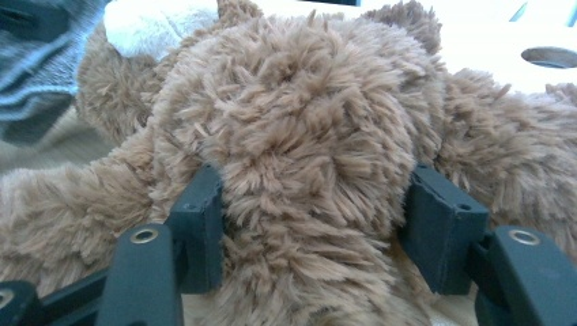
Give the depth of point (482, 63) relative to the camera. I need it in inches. About 12 inches.
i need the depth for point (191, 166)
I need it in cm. 9 centimetres or so.
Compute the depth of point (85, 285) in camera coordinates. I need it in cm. About 6 centimetres.
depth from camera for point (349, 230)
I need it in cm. Its depth is about 8 centimetres.
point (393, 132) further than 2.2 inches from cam yes
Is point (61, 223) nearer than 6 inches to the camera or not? yes
